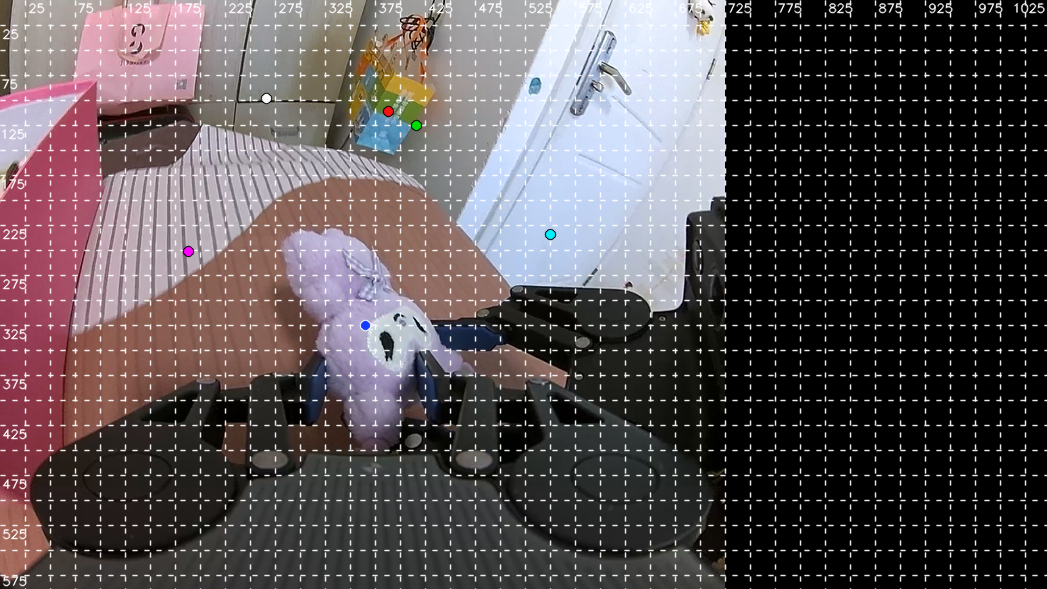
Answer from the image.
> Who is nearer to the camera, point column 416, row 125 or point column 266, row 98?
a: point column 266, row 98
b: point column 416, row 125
b
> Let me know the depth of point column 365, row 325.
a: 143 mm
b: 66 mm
a
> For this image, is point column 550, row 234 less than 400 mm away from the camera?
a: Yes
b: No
b
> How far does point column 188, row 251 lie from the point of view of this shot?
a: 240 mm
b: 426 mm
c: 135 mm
a
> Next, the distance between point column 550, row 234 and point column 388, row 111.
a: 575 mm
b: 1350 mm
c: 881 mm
a
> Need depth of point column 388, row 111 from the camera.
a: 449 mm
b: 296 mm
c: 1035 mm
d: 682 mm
d
